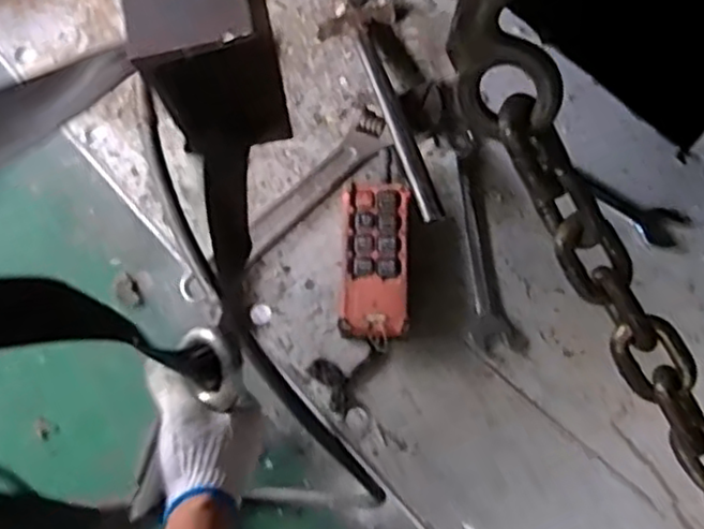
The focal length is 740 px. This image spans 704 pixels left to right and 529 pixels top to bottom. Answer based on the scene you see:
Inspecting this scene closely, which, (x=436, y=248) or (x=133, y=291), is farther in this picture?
(x=133, y=291)

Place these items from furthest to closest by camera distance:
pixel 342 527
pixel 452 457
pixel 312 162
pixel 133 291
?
pixel 133 291, pixel 342 527, pixel 312 162, pixel 452 457

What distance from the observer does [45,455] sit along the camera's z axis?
127.2 centimetres

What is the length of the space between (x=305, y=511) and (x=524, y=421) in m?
0.590

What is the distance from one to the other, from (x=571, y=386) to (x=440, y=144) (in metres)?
0.298

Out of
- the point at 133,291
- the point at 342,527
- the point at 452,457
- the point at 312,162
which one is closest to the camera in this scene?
the point at 452,457

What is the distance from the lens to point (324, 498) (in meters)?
1.206

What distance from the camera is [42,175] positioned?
4.606 ft

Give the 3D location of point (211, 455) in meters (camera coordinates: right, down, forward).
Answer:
(-0.104, 0.139, 0.558)

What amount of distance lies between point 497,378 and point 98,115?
548mm

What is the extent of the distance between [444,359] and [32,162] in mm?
985

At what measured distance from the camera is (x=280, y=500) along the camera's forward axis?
119.4 cm

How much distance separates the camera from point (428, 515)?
2.419 feet

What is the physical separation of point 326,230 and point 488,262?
0.585 feet

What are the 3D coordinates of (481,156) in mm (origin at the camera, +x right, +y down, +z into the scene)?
(146, -123, 837)

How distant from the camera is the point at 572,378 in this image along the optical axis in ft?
2.528

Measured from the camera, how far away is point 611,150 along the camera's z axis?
852mm

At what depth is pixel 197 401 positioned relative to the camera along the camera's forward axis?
0.577 metres

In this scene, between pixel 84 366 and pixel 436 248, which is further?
pixel 84 366

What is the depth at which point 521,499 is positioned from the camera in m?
0.741

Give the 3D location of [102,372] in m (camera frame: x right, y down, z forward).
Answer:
(-0.439, 0.188, 1.317)

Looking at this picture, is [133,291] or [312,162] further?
[133,291]

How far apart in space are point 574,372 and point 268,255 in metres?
0.341
